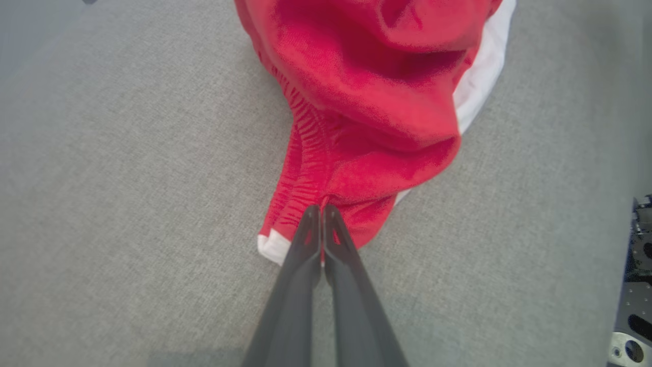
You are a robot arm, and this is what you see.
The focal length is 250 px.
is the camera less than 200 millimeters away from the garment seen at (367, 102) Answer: Yes.
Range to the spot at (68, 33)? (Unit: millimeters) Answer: ~194 millimeters.
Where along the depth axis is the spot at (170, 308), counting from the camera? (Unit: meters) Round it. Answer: ~0.11 meters.
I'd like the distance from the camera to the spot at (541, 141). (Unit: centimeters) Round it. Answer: ~15 centimeters.
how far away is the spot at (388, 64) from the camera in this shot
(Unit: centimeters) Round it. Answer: ~10 centimeters.
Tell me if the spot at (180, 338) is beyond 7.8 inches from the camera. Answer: No.
